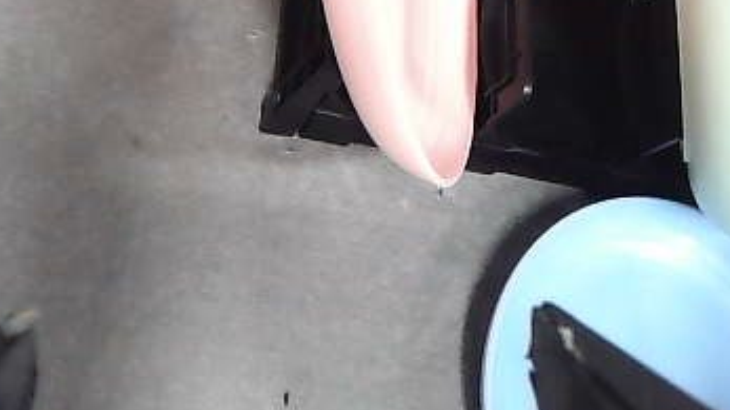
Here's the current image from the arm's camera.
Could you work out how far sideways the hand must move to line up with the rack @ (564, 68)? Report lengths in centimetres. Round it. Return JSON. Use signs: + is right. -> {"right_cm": 14}
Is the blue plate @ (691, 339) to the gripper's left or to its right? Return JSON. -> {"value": "right"}
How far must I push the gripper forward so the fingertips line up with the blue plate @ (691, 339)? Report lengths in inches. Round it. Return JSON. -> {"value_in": 11}
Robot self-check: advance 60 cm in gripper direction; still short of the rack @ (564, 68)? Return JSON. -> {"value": false}
